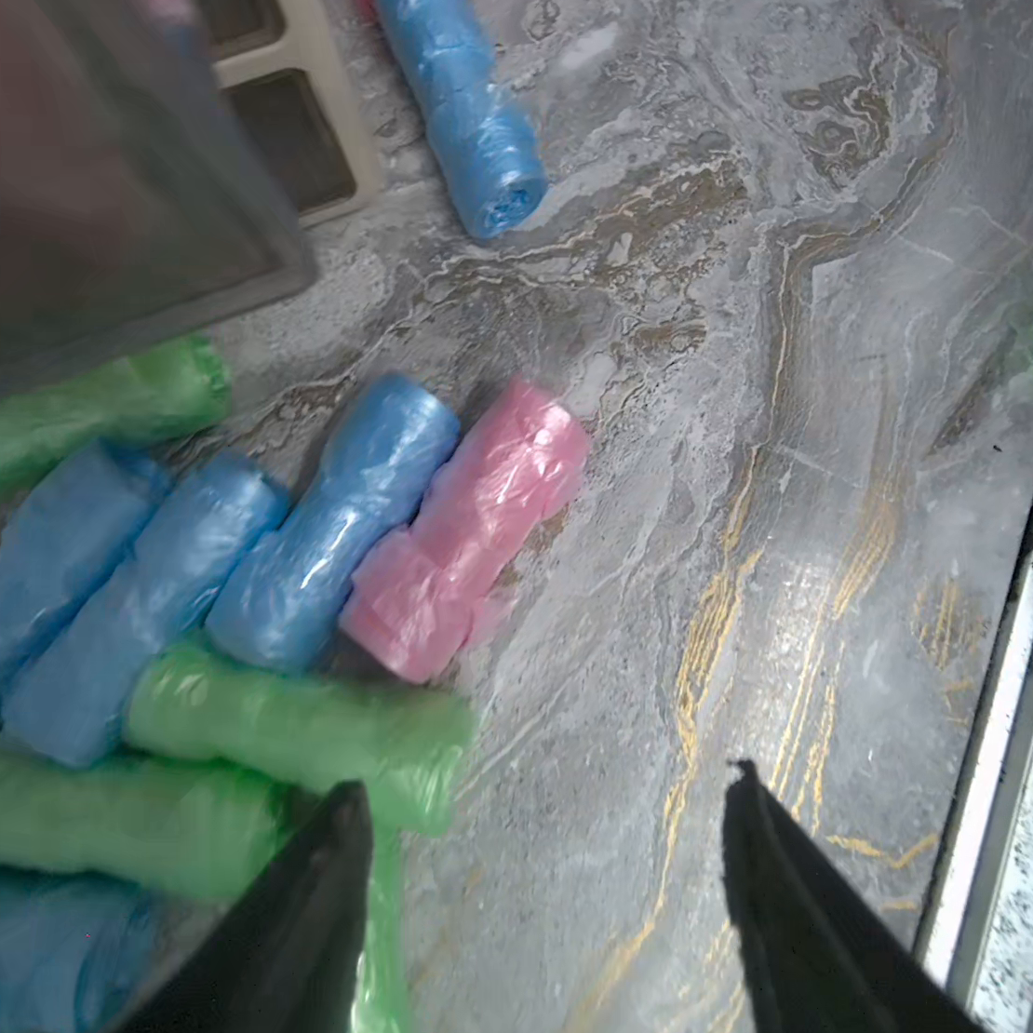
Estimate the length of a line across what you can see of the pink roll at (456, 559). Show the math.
True span ≈ 9.9 cm
Opposite edges: (375, 657), (572, 419)
Apparent span = sqrt((572 - 375)^2 + (657 - 419)^2) = 309 px
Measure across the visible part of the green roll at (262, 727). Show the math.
True span ≈ 10.5 cm
Opposite edges: (130, 700), (458, 768)
Apparent span = sqrt((458 - 130)^2 + (768 - 700)^2) = 335 px
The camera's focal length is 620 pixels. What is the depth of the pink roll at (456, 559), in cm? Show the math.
Distance from the camera = focal length * true span / apparent span = 620 * 9.9 / 309 = 19.9 cm
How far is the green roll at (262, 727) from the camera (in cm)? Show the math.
Distance from the camera = focal length * true span / apparent span = 620 * 10.5 / 335 = 19.4 cm
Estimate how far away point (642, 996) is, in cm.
21.6
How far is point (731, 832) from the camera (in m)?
0.094
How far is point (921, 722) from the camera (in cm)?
23.6
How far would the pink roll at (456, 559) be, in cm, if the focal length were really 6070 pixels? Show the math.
Distance from the camera = focal length * true span / apparent span = 6070 * 9.9 / 309 = 194.5 cm
